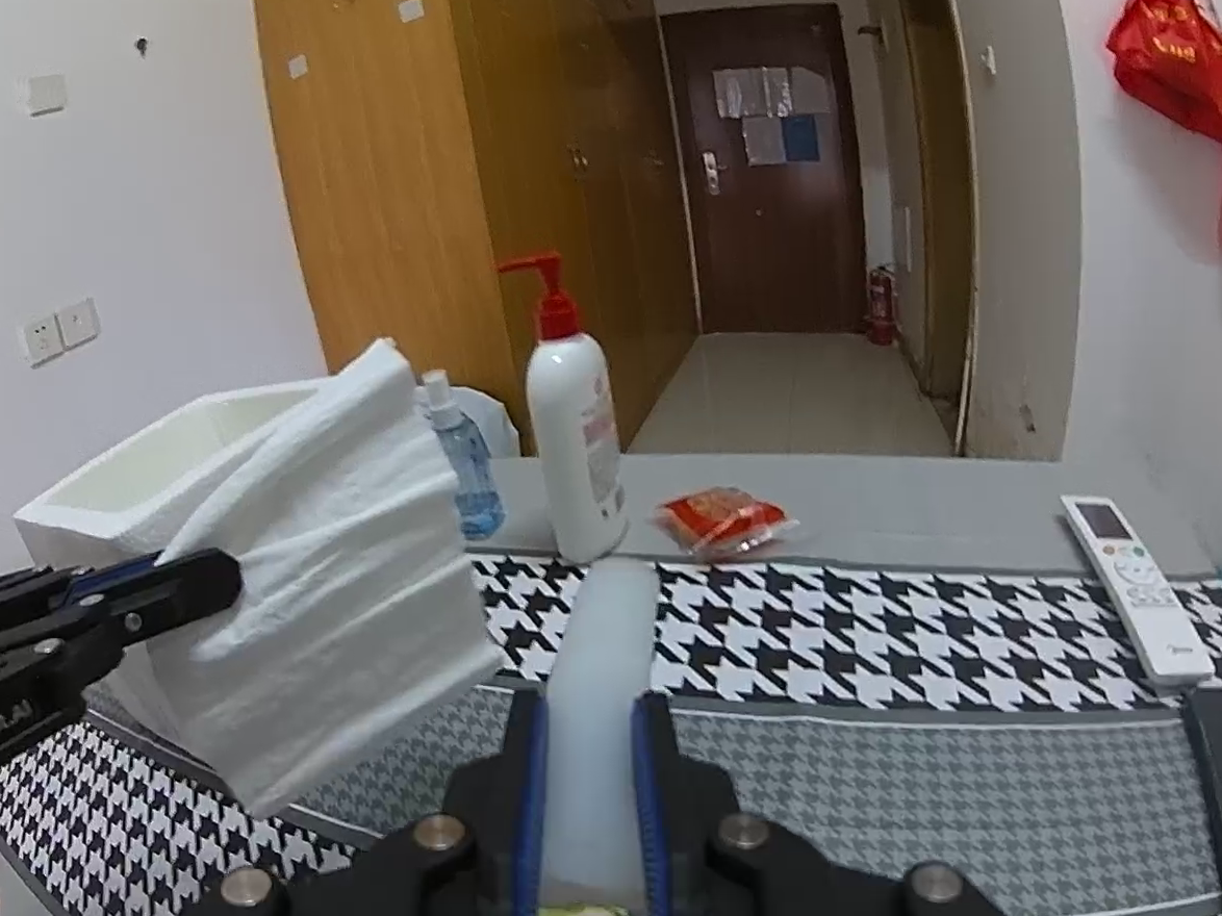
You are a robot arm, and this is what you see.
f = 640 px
Operator: Tell me how wide the red snack packet at pixel (717, 525) is.
a) 160 mm b) 73 mm
Robot: b)
